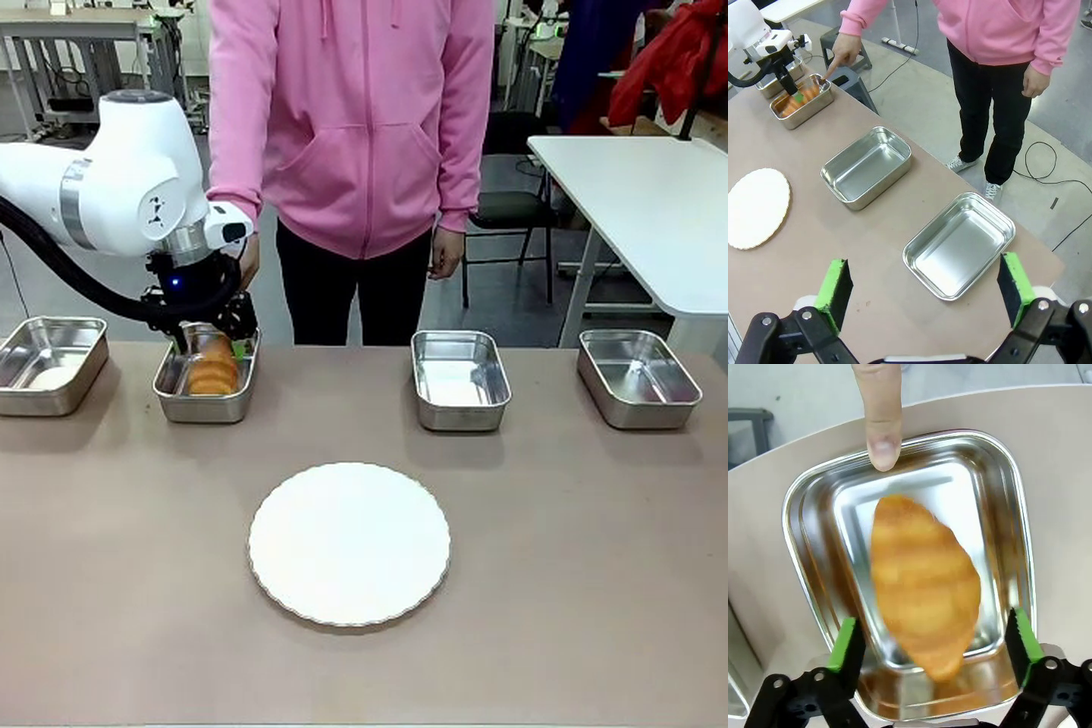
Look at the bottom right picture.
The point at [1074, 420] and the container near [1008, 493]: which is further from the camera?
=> the point at [1074, 420]
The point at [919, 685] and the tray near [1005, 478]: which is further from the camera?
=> the point at [919, 685]
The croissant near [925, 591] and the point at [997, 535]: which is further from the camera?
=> the point at [997, 535]
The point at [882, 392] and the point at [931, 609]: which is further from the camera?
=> the point at [931, 609]
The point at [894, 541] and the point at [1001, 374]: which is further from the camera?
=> the point at [1001, 374]
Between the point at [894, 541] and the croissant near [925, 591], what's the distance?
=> 3.3 cm
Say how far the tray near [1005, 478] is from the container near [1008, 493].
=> 0.9 cm
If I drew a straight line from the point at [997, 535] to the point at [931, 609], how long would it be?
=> 7.1 cm
